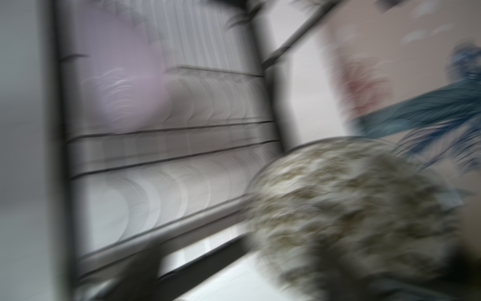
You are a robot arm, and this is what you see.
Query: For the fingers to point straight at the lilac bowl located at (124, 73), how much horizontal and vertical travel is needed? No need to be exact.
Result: Left by 3 in; up by 3 in.
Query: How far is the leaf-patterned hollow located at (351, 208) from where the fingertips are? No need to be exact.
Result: Approx. 4 in.
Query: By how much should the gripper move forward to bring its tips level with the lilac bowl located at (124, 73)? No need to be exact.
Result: Approx. 3 in.
